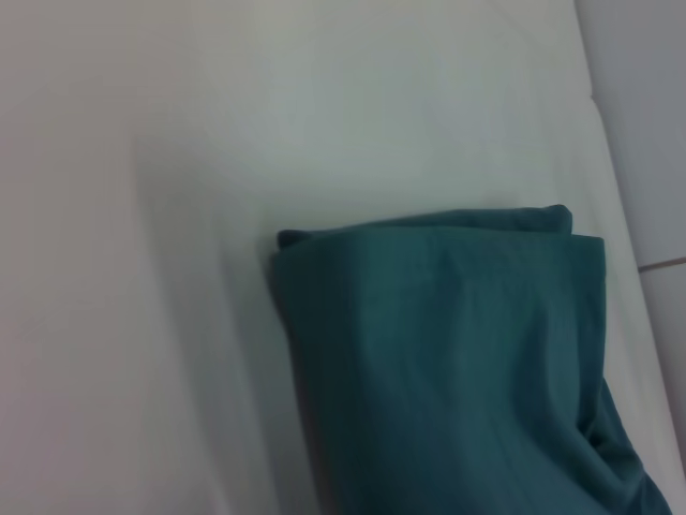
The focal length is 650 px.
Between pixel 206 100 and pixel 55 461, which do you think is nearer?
pixel 55 461

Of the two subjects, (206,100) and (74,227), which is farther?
(206,100)

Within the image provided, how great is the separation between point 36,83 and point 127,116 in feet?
0.09

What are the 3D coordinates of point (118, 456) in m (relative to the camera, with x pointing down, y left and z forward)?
(0.050, 0.056, 0.170)

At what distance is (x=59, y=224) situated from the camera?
6.71 inches

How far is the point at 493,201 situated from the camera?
1.355 feet

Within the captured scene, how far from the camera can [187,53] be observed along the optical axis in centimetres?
22.2

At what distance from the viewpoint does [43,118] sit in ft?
0.57

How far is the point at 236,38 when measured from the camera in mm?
246

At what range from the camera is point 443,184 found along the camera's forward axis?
1.178 ft

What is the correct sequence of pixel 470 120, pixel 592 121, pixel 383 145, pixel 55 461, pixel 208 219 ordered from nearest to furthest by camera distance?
pixel 55 461
pixel 208 219
pixel 383 145
pixel 470 120
pixel 592 121

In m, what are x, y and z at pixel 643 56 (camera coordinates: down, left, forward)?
(-0.226, -0.337, 0.722)

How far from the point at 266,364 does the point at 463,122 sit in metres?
0.24

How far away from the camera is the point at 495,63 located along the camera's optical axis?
0.48 meters

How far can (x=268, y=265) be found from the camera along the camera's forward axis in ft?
0.76

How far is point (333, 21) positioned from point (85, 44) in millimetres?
146

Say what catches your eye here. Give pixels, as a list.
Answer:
- folded shirt [450,366]

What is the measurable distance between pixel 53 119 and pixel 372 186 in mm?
154
